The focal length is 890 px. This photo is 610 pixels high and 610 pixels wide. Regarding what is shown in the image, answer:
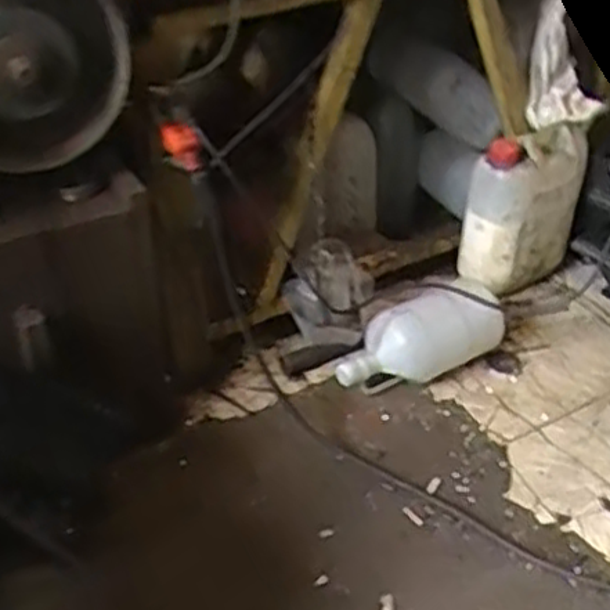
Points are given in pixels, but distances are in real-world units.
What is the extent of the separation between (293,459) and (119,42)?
57.6 centimetres

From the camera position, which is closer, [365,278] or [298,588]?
[298,588]

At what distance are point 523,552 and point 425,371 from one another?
0.33m

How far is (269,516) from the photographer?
1.11 m

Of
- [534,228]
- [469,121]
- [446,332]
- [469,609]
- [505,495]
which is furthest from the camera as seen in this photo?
[469,121]

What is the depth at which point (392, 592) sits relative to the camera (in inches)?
40.81

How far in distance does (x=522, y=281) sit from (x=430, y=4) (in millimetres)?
479

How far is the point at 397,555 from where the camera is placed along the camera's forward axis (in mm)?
1080

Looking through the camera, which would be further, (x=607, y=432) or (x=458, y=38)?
(x=458, y=38)

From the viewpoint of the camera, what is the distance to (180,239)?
1.14 meters

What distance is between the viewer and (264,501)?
1.14 metres

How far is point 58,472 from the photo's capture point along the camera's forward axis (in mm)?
998

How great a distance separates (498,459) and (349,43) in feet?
1.99

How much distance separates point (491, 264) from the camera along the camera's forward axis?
1515mm

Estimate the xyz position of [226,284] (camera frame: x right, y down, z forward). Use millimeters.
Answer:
(-113, -30, 1279)

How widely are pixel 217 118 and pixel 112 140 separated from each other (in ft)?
2.00

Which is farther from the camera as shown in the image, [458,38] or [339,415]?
[458,38]

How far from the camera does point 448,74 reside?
1.57 metres

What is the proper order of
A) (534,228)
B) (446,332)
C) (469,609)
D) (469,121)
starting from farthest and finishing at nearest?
(469,121), (534,228), (446,332), (469,609)

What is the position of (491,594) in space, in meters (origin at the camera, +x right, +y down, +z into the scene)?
(0.215, 0.334, 1.027)

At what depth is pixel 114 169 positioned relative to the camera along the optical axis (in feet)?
3.67

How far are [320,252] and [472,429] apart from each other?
13.72 inches

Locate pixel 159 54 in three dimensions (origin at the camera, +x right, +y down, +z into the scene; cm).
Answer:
(-19.1, -32.9, 118.1)
